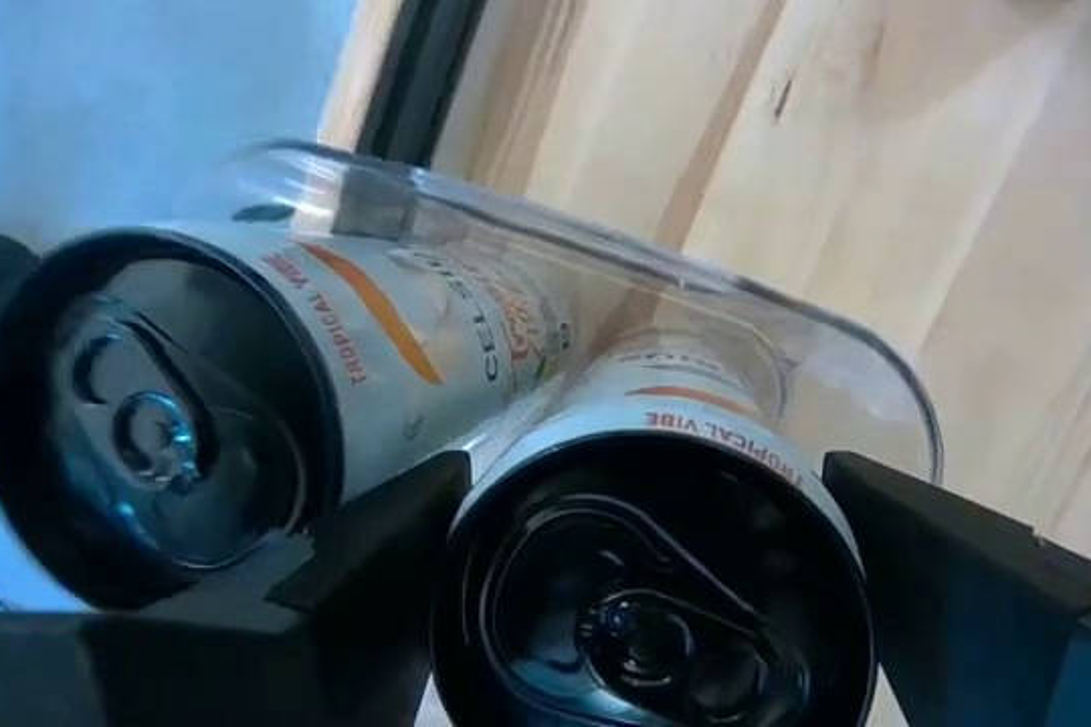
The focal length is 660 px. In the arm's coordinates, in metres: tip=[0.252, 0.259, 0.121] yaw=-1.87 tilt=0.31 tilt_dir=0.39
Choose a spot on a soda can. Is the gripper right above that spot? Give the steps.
Soda can: at (641, 556)
Spot straight below the gripper: (657, 483)
Error right in the image ≈ 0.003 m
Error up in the image ≈ 0.002 m
Image right, in the arm's axes = (cos(yaw), sin(yaw)) = (cos(-1.87), sin(-1.87)) = (-0.295, -0.956)
Image up, in the arm's axes = (-sin(yaw), cos(yaw)) = (0.956, -0.295)
Move = error right × image right + error up × image up = 0.003 × (-0.295, -0.956) + 0.002 × (0.956, -0.295) = (0.001, -0.003) m
Goal = tip + move = (0.252, 0.259) + (0.001, -0.003) = (0.253, 0.256) m
Distance to move = √(0.001² + (-0.003)²) = 0.003 m
Lined up (within 0.02 m)? 0.003 < 0.02, so yes
